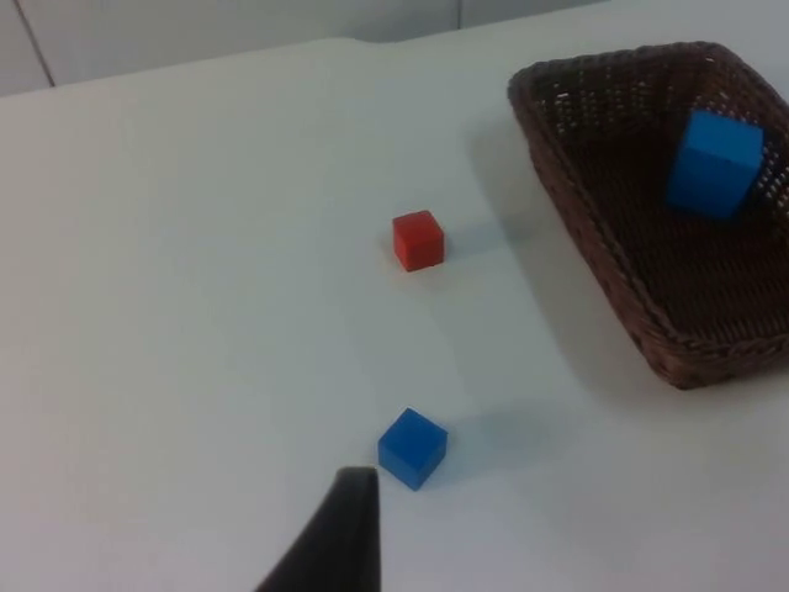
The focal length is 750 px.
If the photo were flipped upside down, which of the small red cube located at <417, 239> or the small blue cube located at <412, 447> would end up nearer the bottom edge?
The small red cube.
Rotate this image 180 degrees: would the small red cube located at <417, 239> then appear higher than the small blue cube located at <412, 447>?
No.
